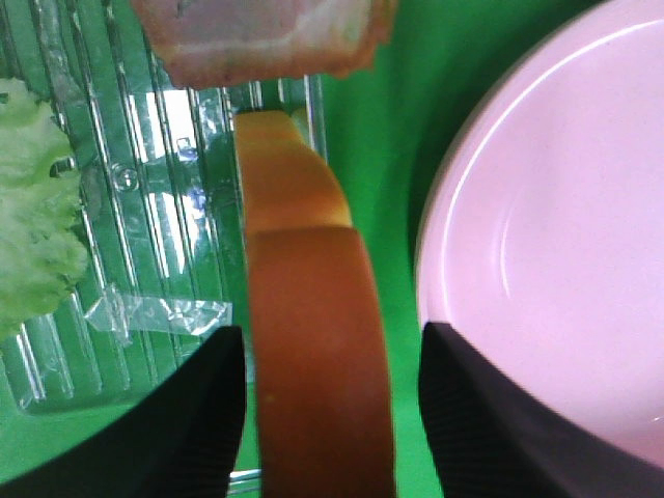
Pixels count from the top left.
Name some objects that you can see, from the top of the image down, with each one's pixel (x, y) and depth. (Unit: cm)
- clear plastic tray: [161, 218], 19.0 cm
- pink bowl: [542, 242], 21.1 cm
- green lettuce leaf: [42, 260], 18.9 cm

